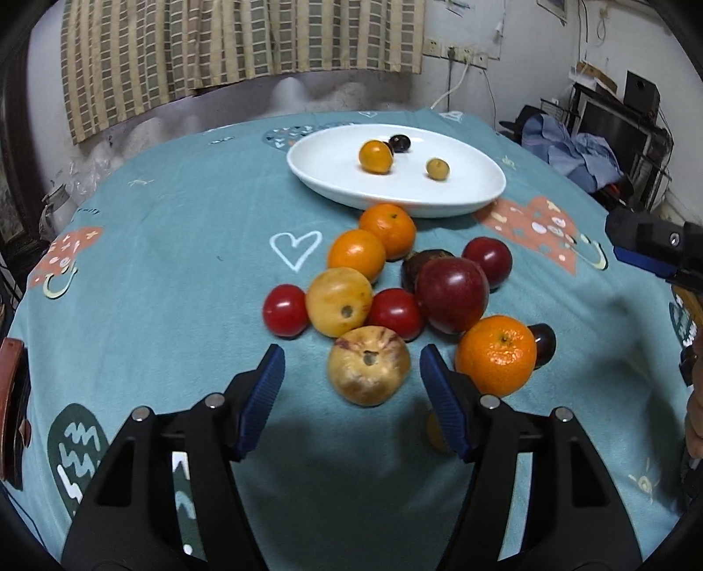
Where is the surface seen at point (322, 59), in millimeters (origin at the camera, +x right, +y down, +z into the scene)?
(-99, -757, 702)

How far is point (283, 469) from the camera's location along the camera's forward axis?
4.06 inches

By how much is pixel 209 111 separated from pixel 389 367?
1118 millimetres

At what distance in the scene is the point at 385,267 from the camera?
0.198 meters

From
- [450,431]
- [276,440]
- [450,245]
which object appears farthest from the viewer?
[450,245]

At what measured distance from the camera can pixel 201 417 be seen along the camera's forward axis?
62 millimetres

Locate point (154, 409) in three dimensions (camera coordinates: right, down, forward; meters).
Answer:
(-0.117, 0.078, 0.115)

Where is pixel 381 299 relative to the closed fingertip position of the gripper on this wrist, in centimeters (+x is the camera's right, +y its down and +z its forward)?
(1.7, -2.3, 2.0)

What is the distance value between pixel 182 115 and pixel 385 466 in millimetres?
1194

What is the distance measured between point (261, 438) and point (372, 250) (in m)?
0.127

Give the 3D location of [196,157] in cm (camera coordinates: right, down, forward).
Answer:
(-26.1, -20.4, 37.0)

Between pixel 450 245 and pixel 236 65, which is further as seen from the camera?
pixel 236 65

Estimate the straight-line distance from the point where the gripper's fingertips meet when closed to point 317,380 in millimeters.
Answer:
29

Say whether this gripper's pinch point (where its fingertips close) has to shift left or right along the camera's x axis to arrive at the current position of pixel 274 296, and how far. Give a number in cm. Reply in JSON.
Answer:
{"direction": "left", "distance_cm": 4.3}

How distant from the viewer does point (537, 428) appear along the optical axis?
6.1 cm

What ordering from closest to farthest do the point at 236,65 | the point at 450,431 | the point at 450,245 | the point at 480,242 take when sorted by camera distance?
the point at 450,431, the point at 480,242, the point at 450,245, the point at 236,65

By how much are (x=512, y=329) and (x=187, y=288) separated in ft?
0.712

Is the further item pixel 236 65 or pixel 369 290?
pixel 236 65

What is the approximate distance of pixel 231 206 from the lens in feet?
0.847

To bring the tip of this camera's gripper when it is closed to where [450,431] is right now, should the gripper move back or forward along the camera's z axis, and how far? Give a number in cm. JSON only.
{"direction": "back", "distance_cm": 5.8}

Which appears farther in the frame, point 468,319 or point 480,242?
point 480,242

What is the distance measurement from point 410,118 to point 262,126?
1.054 ft

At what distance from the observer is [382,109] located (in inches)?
37.97

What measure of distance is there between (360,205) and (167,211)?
0.225 meters

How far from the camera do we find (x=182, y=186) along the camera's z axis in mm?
298

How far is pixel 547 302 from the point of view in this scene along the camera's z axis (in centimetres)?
17.3

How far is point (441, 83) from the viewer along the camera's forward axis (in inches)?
35.49
